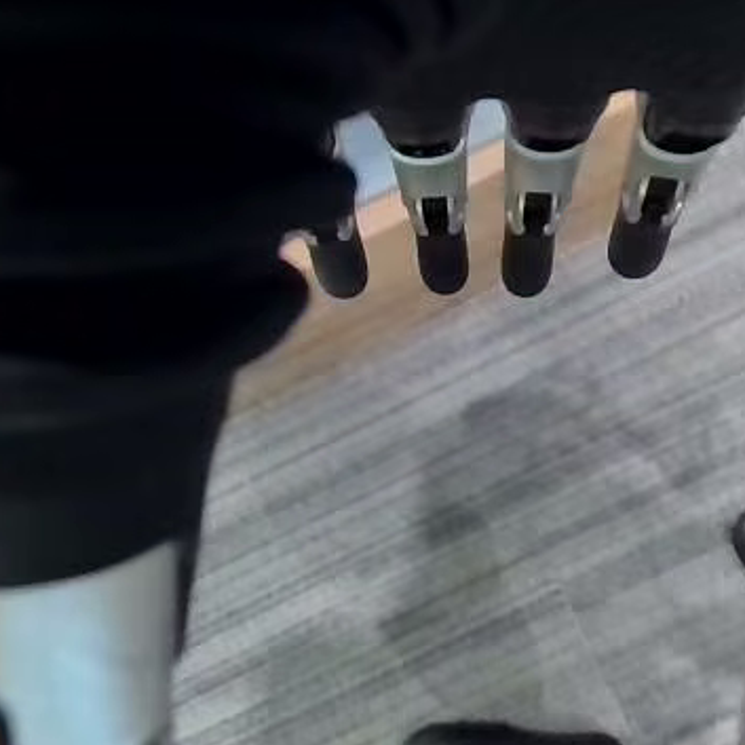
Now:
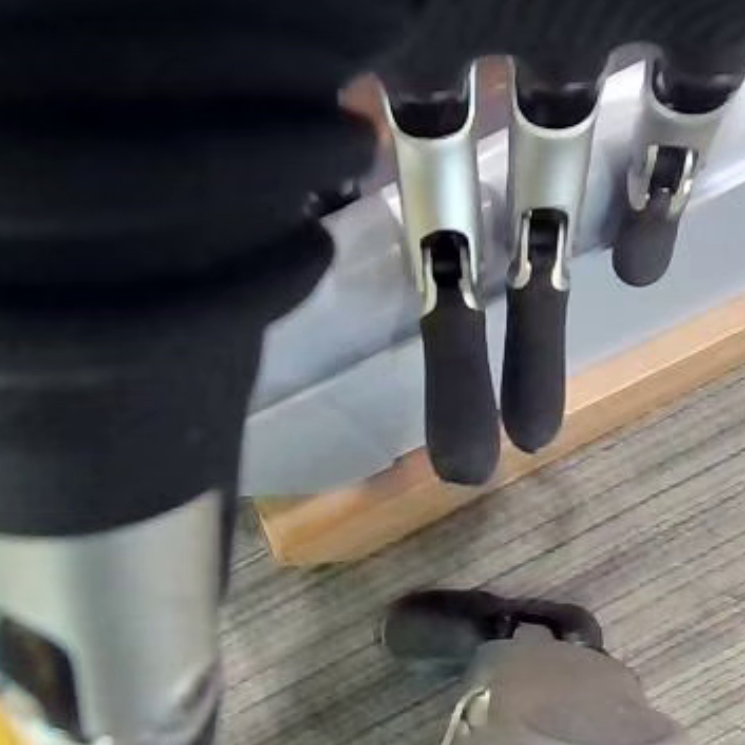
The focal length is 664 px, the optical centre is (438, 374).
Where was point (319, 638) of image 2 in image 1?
hidden
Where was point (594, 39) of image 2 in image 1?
on the gripper
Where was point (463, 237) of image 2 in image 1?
moved
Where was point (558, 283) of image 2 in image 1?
moved
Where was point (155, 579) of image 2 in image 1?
on the gripper
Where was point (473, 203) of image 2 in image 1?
moved
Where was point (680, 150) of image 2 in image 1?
on the gripper
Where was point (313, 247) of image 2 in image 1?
on the gripper
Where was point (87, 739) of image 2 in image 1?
on the gripper
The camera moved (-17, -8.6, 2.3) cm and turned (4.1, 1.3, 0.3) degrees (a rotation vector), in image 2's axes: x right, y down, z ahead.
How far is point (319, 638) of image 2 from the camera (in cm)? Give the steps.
Same point in image 1: hidden, so can't triangulate
Depth ≈ 63.1 cm
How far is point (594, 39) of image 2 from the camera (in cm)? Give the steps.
Same point in image 1: it moves with the camera, so can't triangulate
Depth ≈ 8.1 cm
